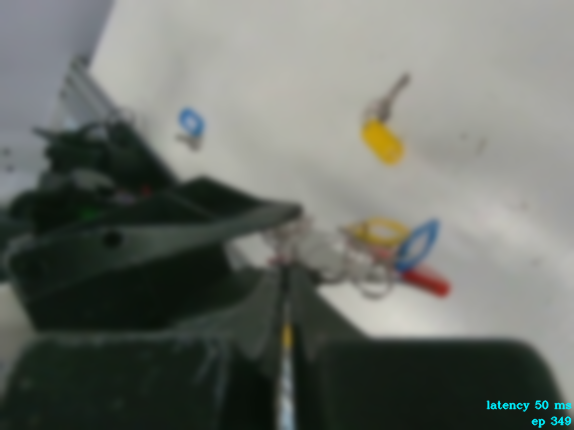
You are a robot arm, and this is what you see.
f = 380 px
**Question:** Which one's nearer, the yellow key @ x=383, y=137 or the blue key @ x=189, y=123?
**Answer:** yellow key

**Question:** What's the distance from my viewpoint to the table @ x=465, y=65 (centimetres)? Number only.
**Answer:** 31.2

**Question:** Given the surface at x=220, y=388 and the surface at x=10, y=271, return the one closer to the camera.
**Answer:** surface at x=220, y=388

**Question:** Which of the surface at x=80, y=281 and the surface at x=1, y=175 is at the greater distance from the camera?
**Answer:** surface at x=1, y=175

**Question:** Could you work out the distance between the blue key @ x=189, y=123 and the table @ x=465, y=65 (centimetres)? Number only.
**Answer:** 33.4

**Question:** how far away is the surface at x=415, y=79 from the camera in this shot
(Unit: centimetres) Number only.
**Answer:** 33.5

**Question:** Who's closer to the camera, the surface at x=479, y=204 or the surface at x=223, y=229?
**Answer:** surface at x=223, y=229

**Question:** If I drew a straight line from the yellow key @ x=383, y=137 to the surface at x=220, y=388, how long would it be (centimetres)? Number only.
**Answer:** 33.6

